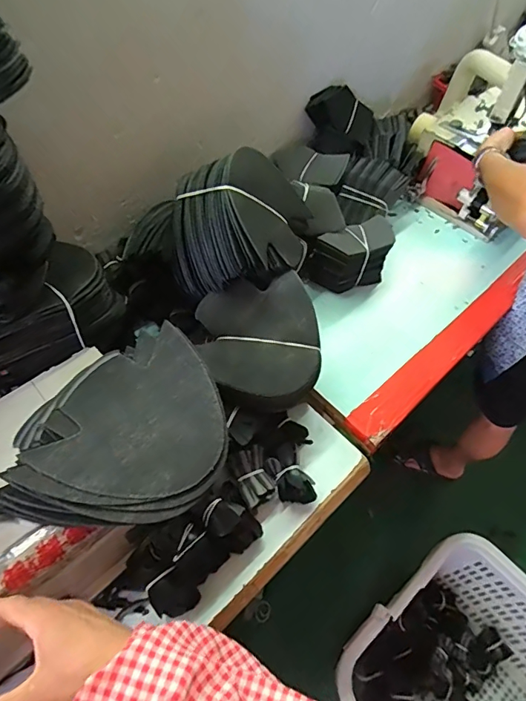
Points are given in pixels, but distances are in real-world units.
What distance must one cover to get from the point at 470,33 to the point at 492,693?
1647 millimetres

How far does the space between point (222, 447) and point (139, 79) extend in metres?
0.53

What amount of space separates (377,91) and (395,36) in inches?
4.45

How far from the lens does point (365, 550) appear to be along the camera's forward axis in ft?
4.27

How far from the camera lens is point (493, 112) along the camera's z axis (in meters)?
0.83

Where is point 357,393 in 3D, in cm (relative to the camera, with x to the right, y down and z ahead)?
(15.3, 6.9, 71.1)

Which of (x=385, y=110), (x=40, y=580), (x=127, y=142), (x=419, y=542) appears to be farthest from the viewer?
(x=419, y=542)

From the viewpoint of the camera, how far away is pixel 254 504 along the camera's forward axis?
589 mm

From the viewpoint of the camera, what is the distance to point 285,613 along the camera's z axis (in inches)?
48.67

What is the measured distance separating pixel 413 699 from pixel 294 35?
1.43 meters

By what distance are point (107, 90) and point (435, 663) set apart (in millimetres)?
1356

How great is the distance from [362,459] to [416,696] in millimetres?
801

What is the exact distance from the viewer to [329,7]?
2.432 ft

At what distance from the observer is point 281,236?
2.118 feet

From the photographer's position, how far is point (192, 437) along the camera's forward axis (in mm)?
449

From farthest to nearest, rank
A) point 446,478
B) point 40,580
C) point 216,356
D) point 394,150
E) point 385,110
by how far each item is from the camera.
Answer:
1. point 446,478
2. point 385,110
3. point 394,150
4. point 216,356
5. point 40,580

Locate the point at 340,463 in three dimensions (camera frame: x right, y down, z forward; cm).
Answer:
(11.4, 16.7, 65.6)

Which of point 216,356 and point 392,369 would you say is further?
point 392,369

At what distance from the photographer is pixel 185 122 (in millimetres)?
723

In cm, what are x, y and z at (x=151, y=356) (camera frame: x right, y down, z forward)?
(-12.4, 0.6, 48.8)

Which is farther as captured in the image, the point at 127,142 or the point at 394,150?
the point at 394,150

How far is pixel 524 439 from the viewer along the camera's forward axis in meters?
1.42
